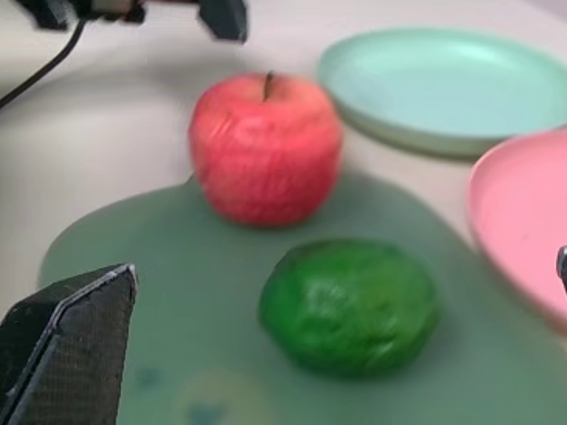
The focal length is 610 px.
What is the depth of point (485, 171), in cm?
35.2
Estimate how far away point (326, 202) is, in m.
0.338
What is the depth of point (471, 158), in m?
0.386
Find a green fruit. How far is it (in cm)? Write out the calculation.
Pixel: (349, 306)
Edge pixels: (259, 308), (437, 308)
Apparent size = 437 - 259 = 178 px
Real size ~ 6.8 cm
Distance = focal length * real size / apparent size = 610 * 6.8 / 178 = 23.3 cm
